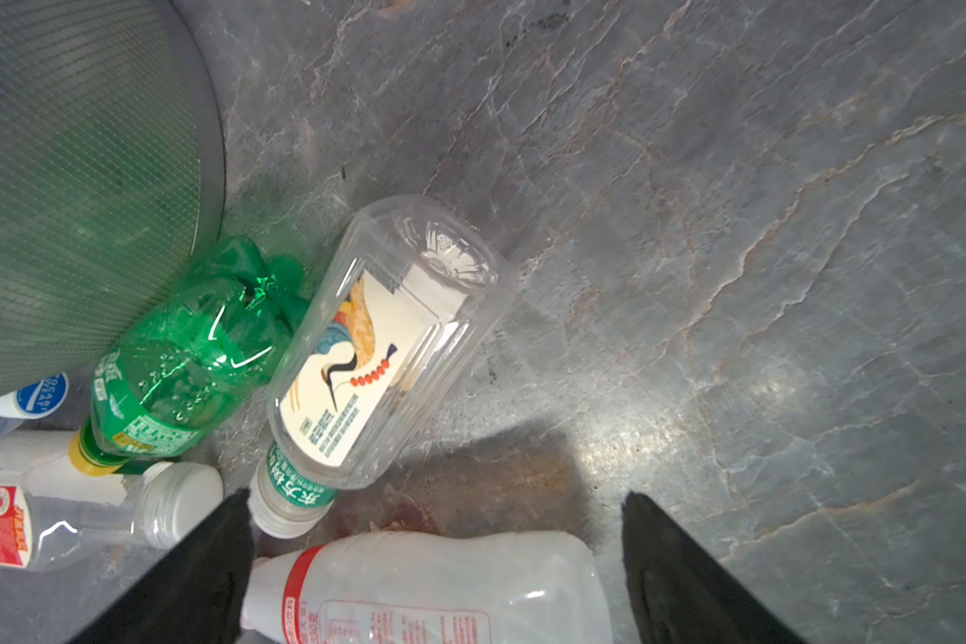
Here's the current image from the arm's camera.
> am I lined up on the bird-label bottle located at (381, 348) to within 10 millimetres
no
> What is the remaining forward travel for the fingers to reach the bird-label bottle located at (381, 348)? Give it in millimetres.
55
